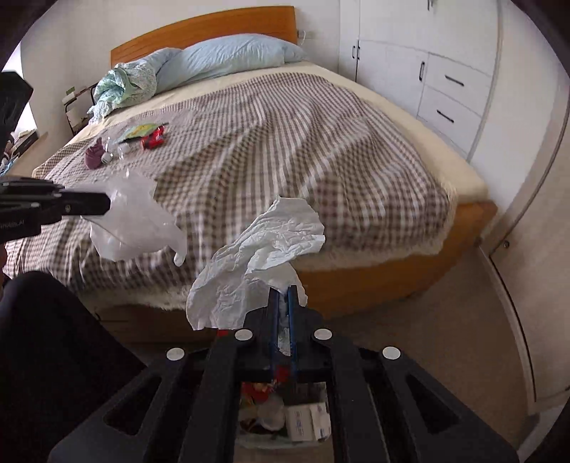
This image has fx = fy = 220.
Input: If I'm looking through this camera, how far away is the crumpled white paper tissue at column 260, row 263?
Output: 4.6in
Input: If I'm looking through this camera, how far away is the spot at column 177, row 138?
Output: 17.2in
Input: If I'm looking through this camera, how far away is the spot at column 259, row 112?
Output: 19.3in
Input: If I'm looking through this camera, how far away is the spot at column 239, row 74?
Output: 40.0in
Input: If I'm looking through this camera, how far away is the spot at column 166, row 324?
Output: 15.8in
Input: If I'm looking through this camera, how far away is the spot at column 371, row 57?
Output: 43.8in
